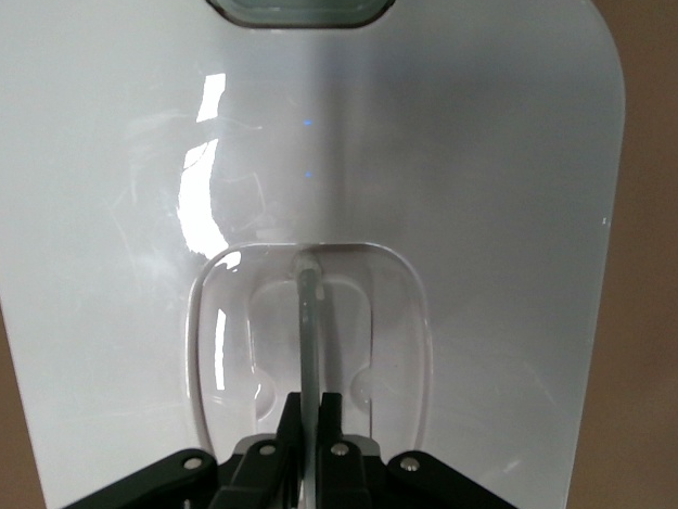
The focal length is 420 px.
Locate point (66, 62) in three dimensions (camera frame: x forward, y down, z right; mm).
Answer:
(185, -85, -120)

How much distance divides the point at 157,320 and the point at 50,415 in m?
0.084

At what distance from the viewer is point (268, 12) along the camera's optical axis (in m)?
0.184

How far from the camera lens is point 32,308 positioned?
0.693ft

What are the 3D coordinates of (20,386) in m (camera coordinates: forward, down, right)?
(0.221, 0.071, -0.170)

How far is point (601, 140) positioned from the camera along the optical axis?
211 millimetres

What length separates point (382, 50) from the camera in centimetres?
19.1

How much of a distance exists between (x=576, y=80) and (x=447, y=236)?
96mm

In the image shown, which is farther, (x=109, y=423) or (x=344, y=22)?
(x=109, y=423)

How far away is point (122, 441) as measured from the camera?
0.756 ft

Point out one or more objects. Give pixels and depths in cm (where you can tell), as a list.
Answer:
- white lid (445, 157): 20.5 cm
- recessed clear handle (310, 342)

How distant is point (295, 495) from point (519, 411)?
16.2cm

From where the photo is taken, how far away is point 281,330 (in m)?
0.216

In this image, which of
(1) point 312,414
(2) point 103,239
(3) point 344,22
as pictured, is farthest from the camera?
(2) point 103,239

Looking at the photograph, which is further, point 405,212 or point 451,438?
point 451,438

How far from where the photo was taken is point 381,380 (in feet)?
0.755

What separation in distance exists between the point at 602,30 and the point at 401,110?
10.2 cm

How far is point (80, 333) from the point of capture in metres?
0.215
